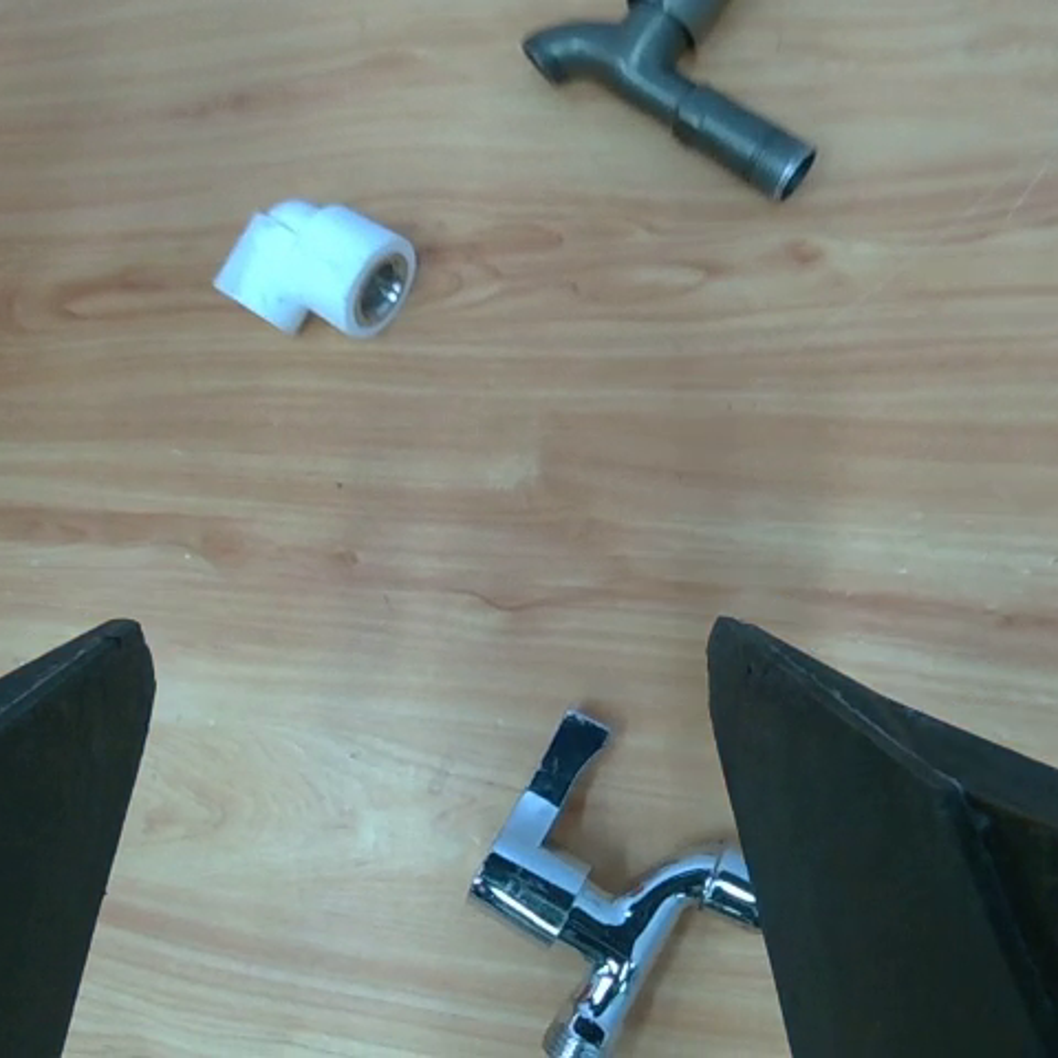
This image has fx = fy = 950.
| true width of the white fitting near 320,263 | 5.9 centimetres |
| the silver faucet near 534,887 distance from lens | 27.5 centimetres |
